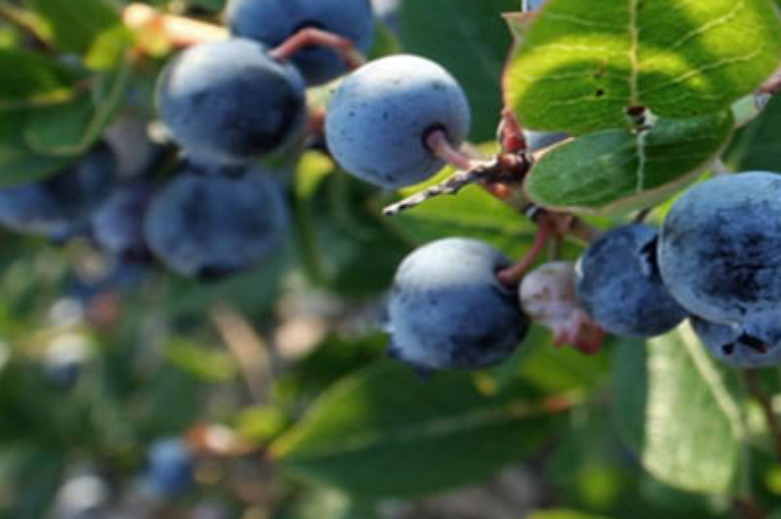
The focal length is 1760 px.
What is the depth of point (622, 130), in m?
0.129
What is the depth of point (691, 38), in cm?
12.3
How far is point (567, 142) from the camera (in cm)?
13.0
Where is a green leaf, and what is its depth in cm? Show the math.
Pixel: (416, 433)
Edges: (274, 445), (569, 405)
Apparent size = sqrt((569 - 274)^2 + (445 - 405)^2) = 298 px
Real size ≈ 3.4 cm
Distance = focal length * real size / apparent size = 1760 * 3.4 / 298 = 20.1 cm
